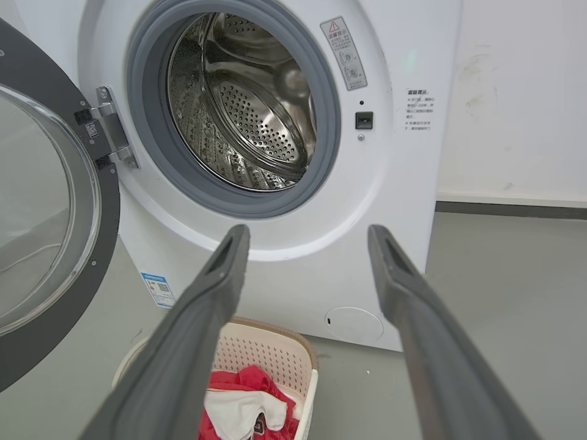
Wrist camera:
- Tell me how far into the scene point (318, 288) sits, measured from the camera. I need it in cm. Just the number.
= 56
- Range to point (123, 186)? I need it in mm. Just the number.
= 581
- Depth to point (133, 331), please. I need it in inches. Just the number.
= 30
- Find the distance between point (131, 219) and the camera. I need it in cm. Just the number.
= 62
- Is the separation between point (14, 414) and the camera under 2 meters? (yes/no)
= Yes.
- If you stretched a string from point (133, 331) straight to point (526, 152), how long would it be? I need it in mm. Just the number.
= 1184
